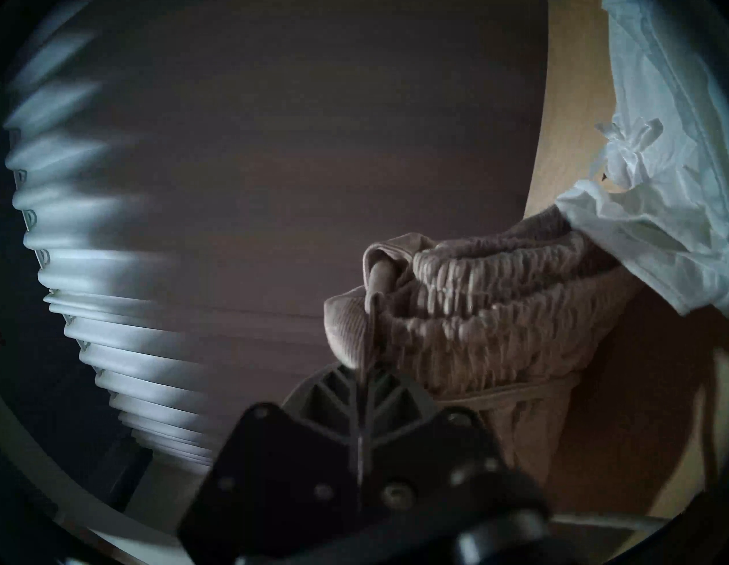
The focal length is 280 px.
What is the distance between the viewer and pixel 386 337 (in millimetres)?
118

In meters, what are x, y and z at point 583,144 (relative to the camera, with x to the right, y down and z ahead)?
(0.173, -0.109, 0.191)

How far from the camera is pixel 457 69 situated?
2.067ft

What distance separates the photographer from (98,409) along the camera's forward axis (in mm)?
1853

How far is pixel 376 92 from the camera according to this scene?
67.5cm

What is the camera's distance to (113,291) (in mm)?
1130

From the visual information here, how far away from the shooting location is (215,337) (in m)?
1.17

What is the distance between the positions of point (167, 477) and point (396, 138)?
3.01 m

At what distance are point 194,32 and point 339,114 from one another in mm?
488

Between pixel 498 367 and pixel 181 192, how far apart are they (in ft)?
3.47

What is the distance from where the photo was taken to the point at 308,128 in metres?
0.73

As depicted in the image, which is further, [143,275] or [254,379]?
[254,379]

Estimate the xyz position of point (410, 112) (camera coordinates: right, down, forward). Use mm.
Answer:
(122, -445, 695)

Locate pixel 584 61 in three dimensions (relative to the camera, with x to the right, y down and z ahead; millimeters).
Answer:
(175, -175, 169)

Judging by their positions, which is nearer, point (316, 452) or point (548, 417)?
point (316, 452)

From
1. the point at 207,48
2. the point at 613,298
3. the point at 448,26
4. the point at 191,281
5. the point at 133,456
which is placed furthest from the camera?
the point at 133,456

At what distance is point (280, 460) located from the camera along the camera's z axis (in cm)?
6.1

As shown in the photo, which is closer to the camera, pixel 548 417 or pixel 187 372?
pixel 548 417

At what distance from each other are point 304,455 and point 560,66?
335 millimetres

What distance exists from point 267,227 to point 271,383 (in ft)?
2.51

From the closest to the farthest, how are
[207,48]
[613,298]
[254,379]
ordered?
[613,298] < [207,48] < [254,379]

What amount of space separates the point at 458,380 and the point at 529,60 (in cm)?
86.3

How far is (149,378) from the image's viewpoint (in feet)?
4.64
